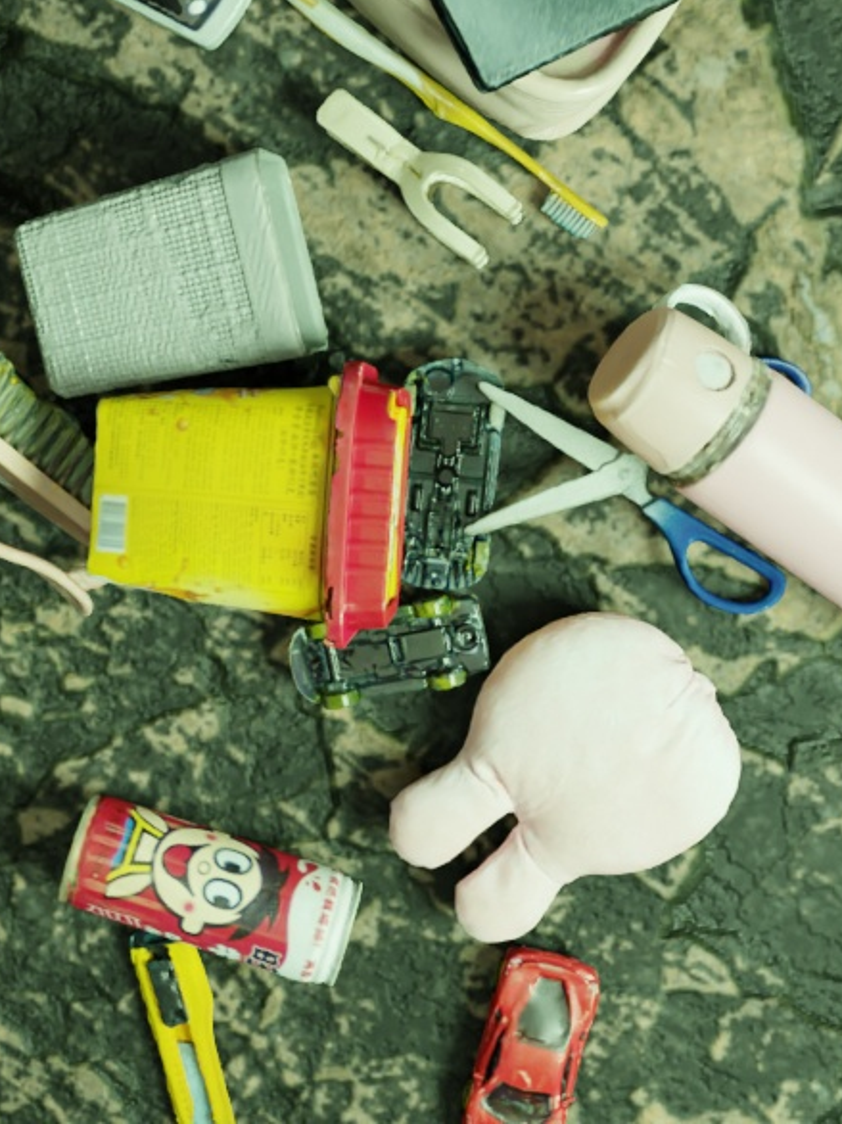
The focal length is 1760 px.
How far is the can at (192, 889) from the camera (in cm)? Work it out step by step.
Endpoints: (70, 847), (348, 936)
Actual size ≈ 13.6 cm
Size in the image = sqrt((348 - 70)^2 + (936 - 847)^2) = 292 px
Depth = focal length * actual size / size in the image = 1760 * 13.6 / 292 = 82.0 cm
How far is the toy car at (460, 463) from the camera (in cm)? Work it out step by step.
Endpoints: (458, 359), (453, 594)
Actual size ≈ 10.7 cm
Size in the image = sqrt((458 - 453)^2 + (594 - 359)^2) = 235 px
Depth = focal length * actual size / size in the image = 1760 * 10.7 / 235 = 80.1 cm
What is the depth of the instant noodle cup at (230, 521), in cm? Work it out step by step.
Endpoints: (92, 503), (406, 503)
Actual size ≈ 13.2 cm
Size in the image = 406 - 92 = 314 px
Depth = focal length * actual size / size in the image = 1760 * 13.2 / 314 = 74.0 cm
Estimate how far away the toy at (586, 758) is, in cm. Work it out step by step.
Endpoints: (455, 913), (713, 684)
Actual size ≈ 15.6 cm
Size in the image = sqrt((713 - 455)^2 + (913 - 684)^2) = 345 px
Depth = focal length * actual size / size in the image = 1760 * 15.6 / 345 = 79.6 cm
